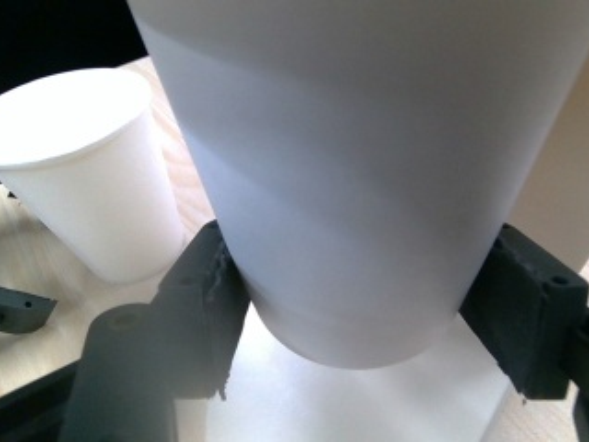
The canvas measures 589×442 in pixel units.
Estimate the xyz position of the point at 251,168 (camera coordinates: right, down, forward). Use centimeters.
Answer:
(-0.5, -0.7, 5.2)

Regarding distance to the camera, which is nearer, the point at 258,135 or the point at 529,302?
the point at 258,135

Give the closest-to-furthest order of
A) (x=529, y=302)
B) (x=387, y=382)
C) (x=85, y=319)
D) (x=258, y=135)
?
(x=258, y=135)
(x=529, y=302)
(x=387, y=382)
(x=85, y=319)

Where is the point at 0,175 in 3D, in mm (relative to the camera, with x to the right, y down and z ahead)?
(-113, -17, 160)

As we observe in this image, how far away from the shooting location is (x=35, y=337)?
0.207m

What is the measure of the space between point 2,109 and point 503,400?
0.258 m

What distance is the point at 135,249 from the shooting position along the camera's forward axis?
8.20 inches

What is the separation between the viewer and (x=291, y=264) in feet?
0.212

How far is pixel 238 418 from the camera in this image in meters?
0.159

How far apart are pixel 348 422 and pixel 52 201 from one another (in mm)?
150

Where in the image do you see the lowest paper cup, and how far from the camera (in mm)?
(361, 212), 52 mm

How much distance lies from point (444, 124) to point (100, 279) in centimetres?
22.7

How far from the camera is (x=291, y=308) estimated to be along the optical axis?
7.6 cm

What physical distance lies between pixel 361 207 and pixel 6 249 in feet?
0.902

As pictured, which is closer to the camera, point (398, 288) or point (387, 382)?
point (398, 288)

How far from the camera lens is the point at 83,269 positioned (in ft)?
0.778

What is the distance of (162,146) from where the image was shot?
32.0 centimetres

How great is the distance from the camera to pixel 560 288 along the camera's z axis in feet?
0.211
